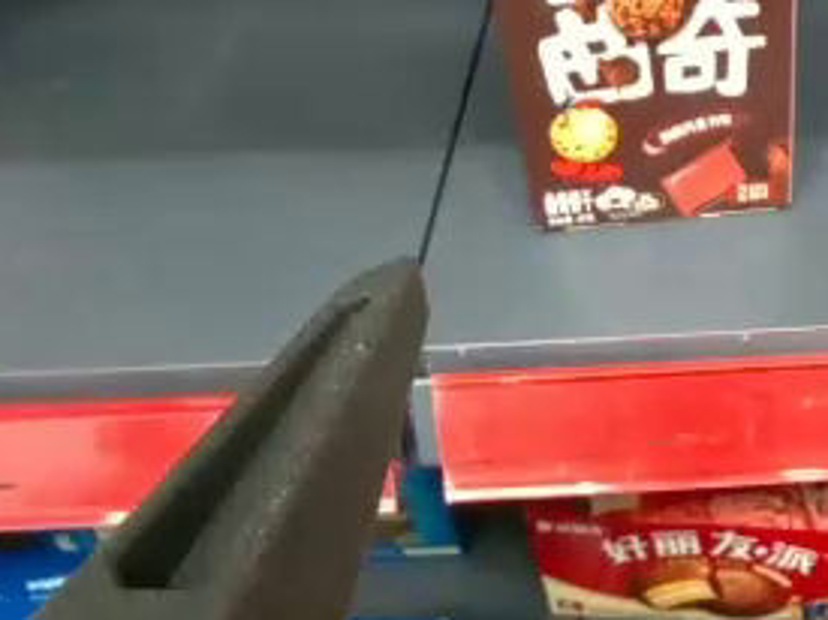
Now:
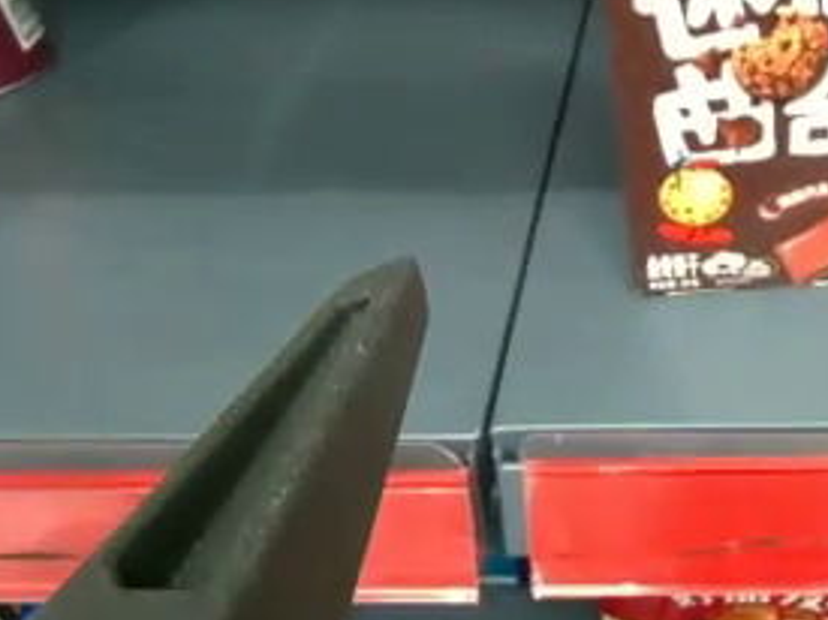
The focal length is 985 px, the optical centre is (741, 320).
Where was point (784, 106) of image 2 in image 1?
[657, 47]
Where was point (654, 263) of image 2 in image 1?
[551, 199]
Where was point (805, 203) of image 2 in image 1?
[685, 138]
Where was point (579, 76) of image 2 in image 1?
[485, 47]
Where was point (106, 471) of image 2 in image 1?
[47, 404]
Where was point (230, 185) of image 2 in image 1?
[153, 151]
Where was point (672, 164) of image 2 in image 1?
[560, 103]
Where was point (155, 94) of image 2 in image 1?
[77, 72]
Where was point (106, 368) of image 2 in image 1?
[37, 315]
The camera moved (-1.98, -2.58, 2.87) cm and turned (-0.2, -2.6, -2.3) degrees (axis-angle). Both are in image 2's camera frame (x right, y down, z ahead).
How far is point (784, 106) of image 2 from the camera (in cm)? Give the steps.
Match in image 1: (657, 47)
Lens distortion: small
Corrected for the turn = (657, 47) rotated by (0.2, 2.6, 2.3) degrees = (713, 42)
Shift in x = 713 - 784 = -71 px
Pixels from centre = 713 - 741 = -28 px
Depth = (focal length × move right - pixels from centre × move ahead) / shift = (985 × (-1.98) - (-28) × 2.87) / (-71) = (-1950.3 - (-80.36)) / (-71) = -1869.94 / (-71) = 26.3 cm
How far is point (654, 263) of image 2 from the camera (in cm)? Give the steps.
Match in image 1: (551, 199)
Lens distortion: small
Corrected for the turn = (551, 199) rotated by (0.2, 2.6, 2.3) degrees = (602, 190)
Shift in y = 190 - 263 = -73 px
Pixels from centre = 190 - 320 = -130 px
Depth = (focal length × move down - pixels from centre × move ahead) / shift = (985 × (-2.58) - (-130) × 2.87) / (-73) = (-2541.3 - (-373.1)) / (-73) = -2168.2 / (-73) = 29.7 cm
